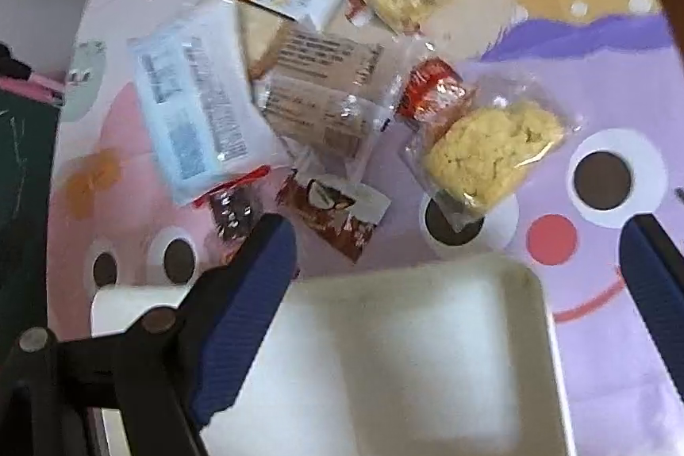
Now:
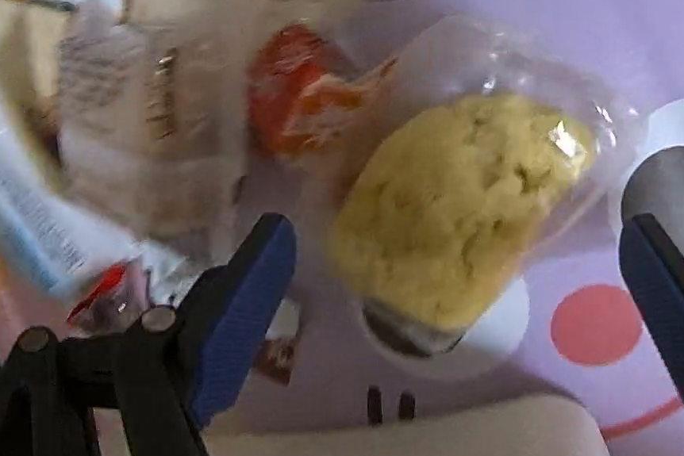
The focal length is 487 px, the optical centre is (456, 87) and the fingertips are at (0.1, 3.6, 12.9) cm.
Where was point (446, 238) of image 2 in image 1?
[488, 155]
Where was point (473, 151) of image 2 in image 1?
[508, 120]
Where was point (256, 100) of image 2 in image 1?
[412, 83]
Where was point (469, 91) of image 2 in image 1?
[508, 103]
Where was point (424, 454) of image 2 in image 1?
[438, 287]
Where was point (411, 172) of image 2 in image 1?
[478, 123]
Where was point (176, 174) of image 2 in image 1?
[361, 105]
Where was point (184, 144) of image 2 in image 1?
[370, 91]
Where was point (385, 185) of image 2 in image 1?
[465, 128]
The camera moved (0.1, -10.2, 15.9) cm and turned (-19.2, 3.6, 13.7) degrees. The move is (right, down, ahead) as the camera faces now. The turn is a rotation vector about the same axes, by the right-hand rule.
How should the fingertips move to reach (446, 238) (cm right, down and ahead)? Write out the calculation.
Match in image 1: (488, 155)
Lens distortion: small
With the camera's turn undone = (488, 155) rotated by (19.2, -3.6, -13.7) degrees = (453, -14)
Parallax in y = -14 - 238 = -252 px
Pixels from centre = -14 - 87 = -101 px
Depth = (focal length · move down - pixels from centre · move ahead) / parallax = (487 · (-10.2) - (-101) · 15.9) / (-252) = (-4967.4 - (-1605.9)) / (-252) = -3361.5 / (-252) = 13.3 cm
Right of the camera = (x - centre x) · depth / focal length = (446 - 456) · 13.3 / 487 = -0.3 cm
Down from the camera = (y - centre y) · depth / focal length = (238 - 87) · 13.3 / 487 = 4.1 cm
Offset = (right, down, depth) - fingertips = (-0.3, 4.1, 13.3) - (0.1, 3.6, 12.9) = (-0.4, 0.5, 0.4) cm
Between the fingers? yes
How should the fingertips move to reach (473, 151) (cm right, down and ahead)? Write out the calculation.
Match in image 1: (508, 120)
Lens distortion: small
With the camera's turn undone = (508, 120) rotated by (19.2, -3.6, -13.7) degrees = (465, -55)
Parallax in y = -55 - 151 = -206 px
Pixels from centre = -55 - 87 = -142 px
Depth = (focal length · move down - pixels from centre · move ahead) / parallax = (487 · (-10.2) - (-142) · 15.9) / (-206) = (-4967.4 - (-2257.8)) / (-206) = -2709.6 / (-206) = 13.2 cm
Right of the camera = (x - centre x) · depth / focal length = (473 - 456) · 13.2 / 487 = 0.5 cm
Down from the camera = (y - centre y) · depth / focal length = (151 - 87) · 13.2 / 487 = 1.7 cm
Offset = (right, down, depth) - fingertips = (0.5, 1.7, 13.2) - (0.1, 3.6, 12.9) = (0.4, -1.9, 0.3) cm
Between the fingers? maybe
